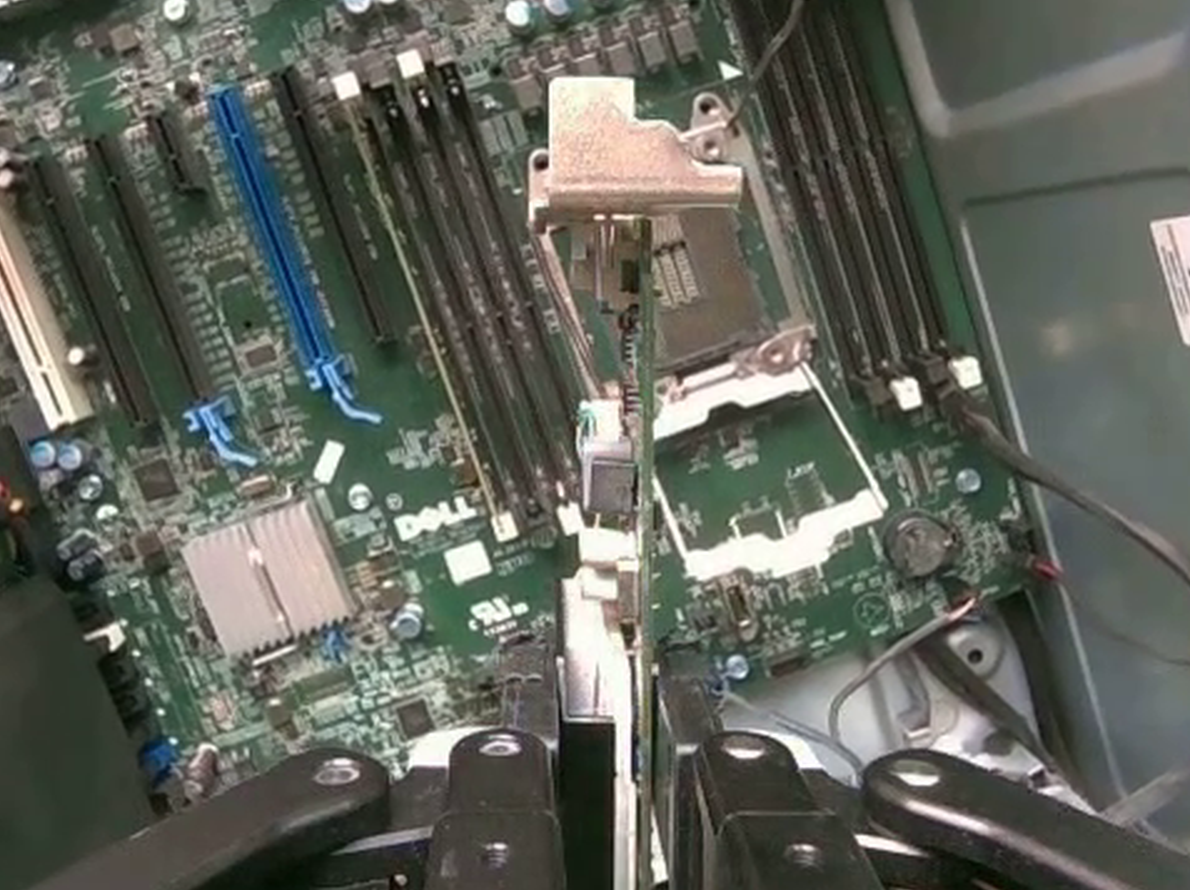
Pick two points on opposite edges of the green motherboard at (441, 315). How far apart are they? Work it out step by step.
True size ~ 30.4 cm
Edge pixels: (33, 446), (924, 162)
Apparent size = sqrt((924 - 33)**2 + (446 - 162)**2) = 935 px
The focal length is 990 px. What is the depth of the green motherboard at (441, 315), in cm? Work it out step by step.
Distance = focal length * true size / apparent size = 990 * 30.4 / 935 = 32.2 cm
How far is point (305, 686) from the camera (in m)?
0.332
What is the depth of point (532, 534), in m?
0.324
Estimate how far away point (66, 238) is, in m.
0.304
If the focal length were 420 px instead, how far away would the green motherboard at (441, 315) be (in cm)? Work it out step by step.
Distance = focal length * true size / apparent size = 420 * 30.4 / 935 = 13.7 cm
